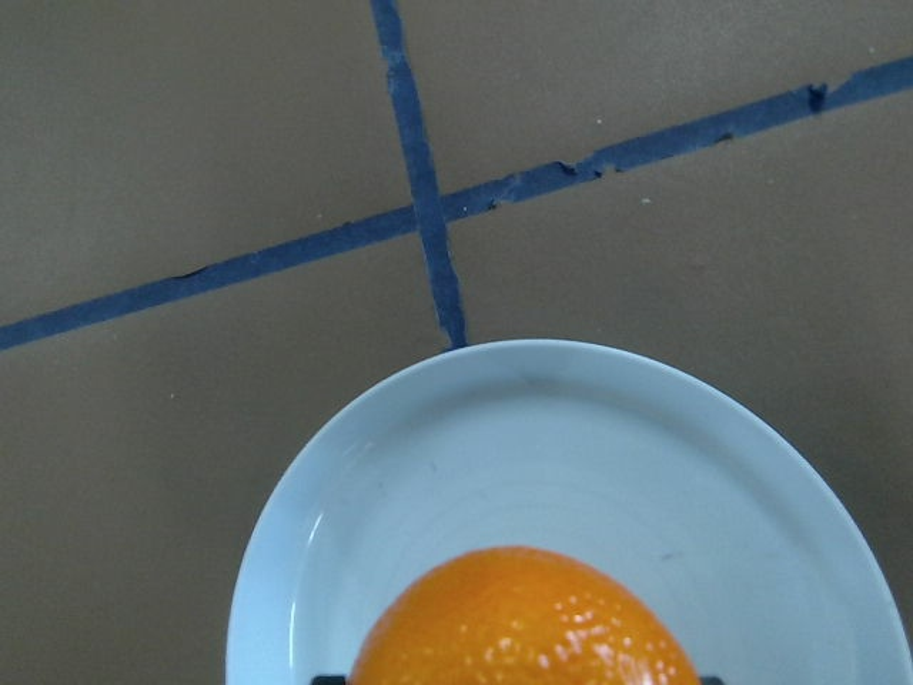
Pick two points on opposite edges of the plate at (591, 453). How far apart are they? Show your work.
Physical span ~ 16.6 cm
Opposite edges: (263, 512), (845, 512)
Span in the image = 845 - 263 = 582 px
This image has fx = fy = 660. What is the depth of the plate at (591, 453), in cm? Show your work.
Distance from the camera = focal length * physical span / span in the image = 660 * 16.6 / 582 = 18.8 cm
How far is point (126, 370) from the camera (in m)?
0.252
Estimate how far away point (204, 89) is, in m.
0.262
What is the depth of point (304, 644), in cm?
21.5
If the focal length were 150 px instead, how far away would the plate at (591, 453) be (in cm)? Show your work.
Distance from the camera = focal length * physical span / span in the image = 150 * 16.6 / 582 = 4.3 cm
